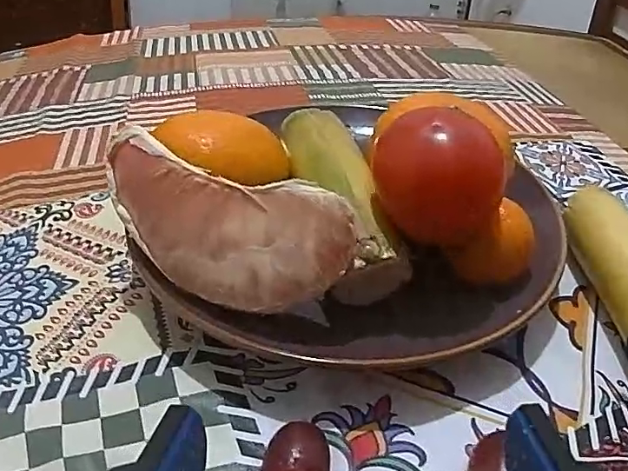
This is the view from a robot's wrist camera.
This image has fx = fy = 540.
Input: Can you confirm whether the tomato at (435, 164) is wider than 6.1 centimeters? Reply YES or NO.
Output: NO
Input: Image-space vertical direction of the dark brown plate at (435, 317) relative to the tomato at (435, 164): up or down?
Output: down
